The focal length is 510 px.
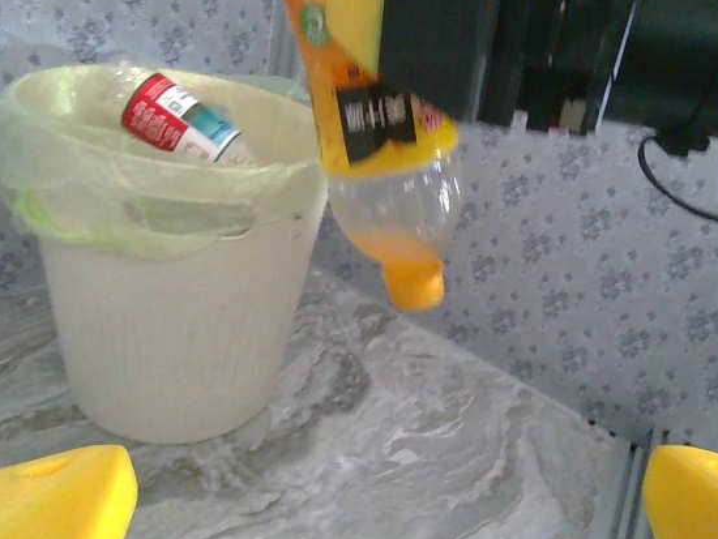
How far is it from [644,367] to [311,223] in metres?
0.519

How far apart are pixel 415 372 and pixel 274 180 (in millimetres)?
389

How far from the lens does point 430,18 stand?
153 millimetres

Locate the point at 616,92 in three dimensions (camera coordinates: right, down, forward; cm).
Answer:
(8.8, -6.0, 17.1)

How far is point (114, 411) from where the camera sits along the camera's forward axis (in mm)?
479

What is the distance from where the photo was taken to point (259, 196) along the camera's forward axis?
1.229 feet

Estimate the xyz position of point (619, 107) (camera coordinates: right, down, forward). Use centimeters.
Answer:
(9.1, -5.7, 17.6)

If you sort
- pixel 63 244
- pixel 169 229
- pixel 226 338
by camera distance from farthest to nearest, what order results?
pixel 226 338
pixel 63 244
pixel 169 229

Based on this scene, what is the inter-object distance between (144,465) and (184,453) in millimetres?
37

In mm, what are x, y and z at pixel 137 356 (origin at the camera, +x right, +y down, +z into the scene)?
(-185, 74, 434)

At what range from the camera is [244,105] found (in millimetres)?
565

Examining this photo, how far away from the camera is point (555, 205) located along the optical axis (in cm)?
68.3

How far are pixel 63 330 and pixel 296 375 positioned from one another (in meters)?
0.260

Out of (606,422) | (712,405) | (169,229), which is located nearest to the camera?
(169,229)

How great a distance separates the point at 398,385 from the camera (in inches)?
25.52

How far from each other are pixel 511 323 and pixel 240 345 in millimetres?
459

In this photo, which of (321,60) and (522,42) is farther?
(321,60)

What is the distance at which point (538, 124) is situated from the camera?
7.25 inches

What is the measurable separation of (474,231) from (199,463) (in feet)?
1.601

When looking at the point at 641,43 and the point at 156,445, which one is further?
the point at 156,445

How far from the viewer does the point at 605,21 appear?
14.2 cm

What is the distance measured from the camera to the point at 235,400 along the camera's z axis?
0.505m

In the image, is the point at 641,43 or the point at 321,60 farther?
the point at 321,60
